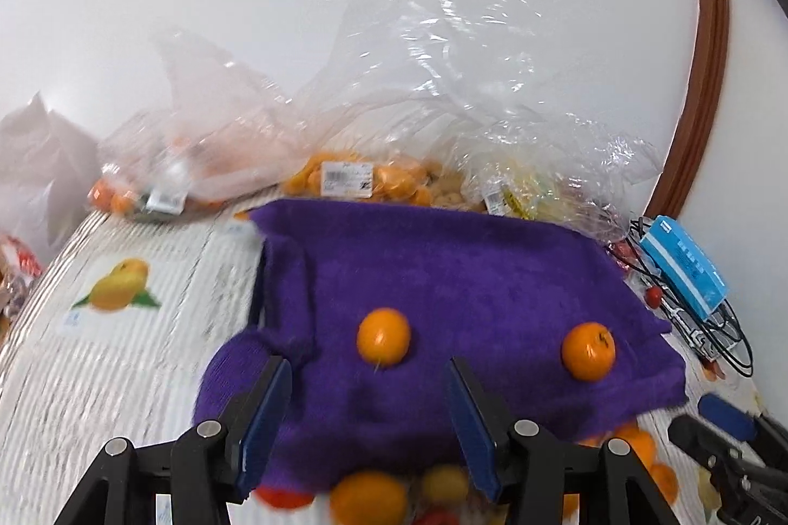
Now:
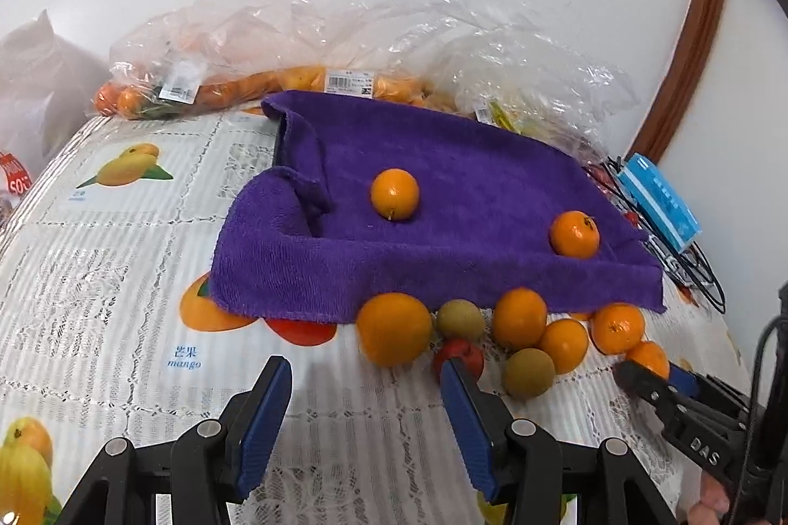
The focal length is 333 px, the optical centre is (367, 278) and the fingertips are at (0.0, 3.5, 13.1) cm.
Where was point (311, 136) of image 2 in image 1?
[297, 262]
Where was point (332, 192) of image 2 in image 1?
[318, 332]
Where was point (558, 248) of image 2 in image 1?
[570, 369]
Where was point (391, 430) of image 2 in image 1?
out of view
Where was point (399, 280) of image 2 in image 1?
[380, 448]
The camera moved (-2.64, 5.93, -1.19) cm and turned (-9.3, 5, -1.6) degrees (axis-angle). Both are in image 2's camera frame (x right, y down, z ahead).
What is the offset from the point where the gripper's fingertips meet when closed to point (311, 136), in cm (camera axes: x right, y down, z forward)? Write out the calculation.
Match in image 1: (297, 262)
Lens distortion: too large to triangulate
Estimated depth ≈ 23.9 cm
Right of the camera ≈ -4.4 cm
Down from the camera ≈ -11.1 cm
Offset = (right, down, depth) - fingertips = (-4.4, -11.1, 23.9) - (0.0, 3.5, 13.1) = (-4.4, -14.6, 10.8) cm
Is that point where the fingertips would close? no
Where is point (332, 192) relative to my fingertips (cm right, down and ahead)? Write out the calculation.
Match in image 1: (318, 332)
Lens distortion: small
With the camera's turn undone = (318, 332) rotated by (9.3, -5, 1.6) degrees = (288, 276)
Shift in y = 276 - 192 = 84 px
Pixels from centre = 276 - 278 = -2 px
Depth = (focal length × move down - pixels from centre × move ahead) / shift = (333 × 5.93 - (-2) × (-1.19)) / 84 = (1974.69 - 2.38) / 84 = 1972.31 / 84 = 23.5 cm
Right of the camera ≈ -2.5 cm
Down from the camera ≈ -6.3 cm
Offset = (right, down, depth) - fingertips = (-2.5, -6.3, 23.5) - (0.0, 3.5, 13.1) = (-2.5, -9.8, 10.4) cm
Is that point where the fingertips would close? no
